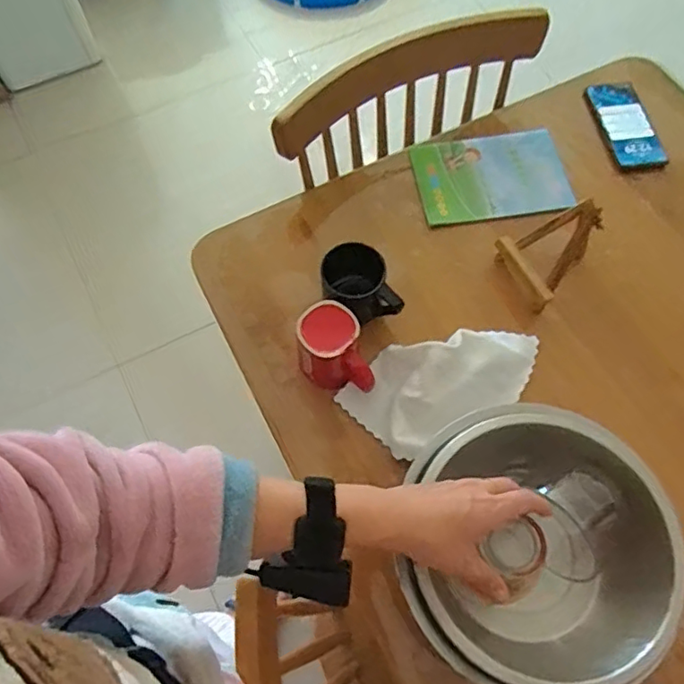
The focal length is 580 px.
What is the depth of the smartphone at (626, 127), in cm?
85.0
